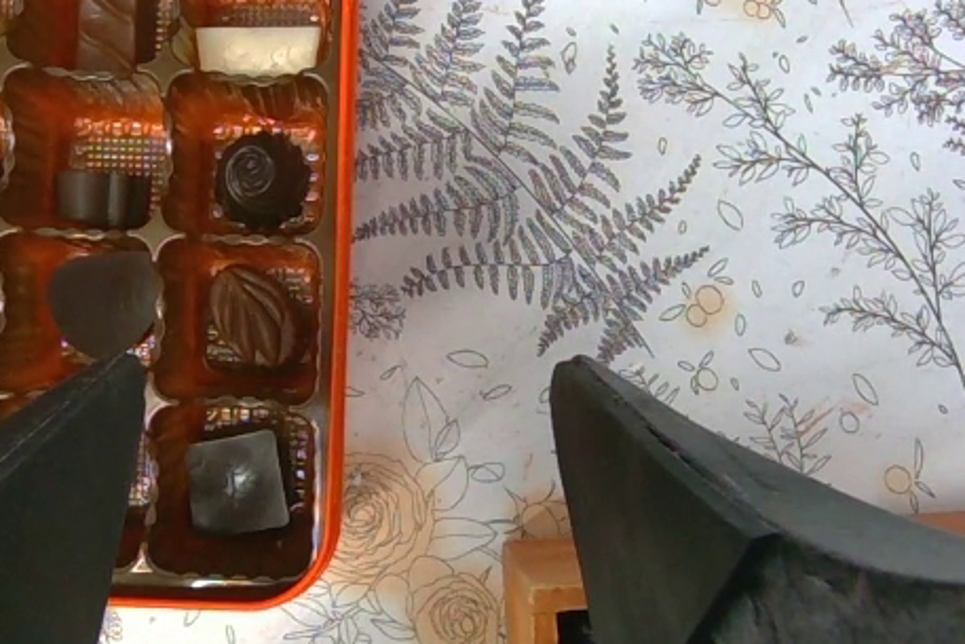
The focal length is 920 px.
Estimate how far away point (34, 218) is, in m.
0.260
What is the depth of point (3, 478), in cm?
9.3
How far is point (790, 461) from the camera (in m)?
0.278
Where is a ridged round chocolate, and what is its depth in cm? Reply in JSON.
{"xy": [265, 174], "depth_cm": 26.3}
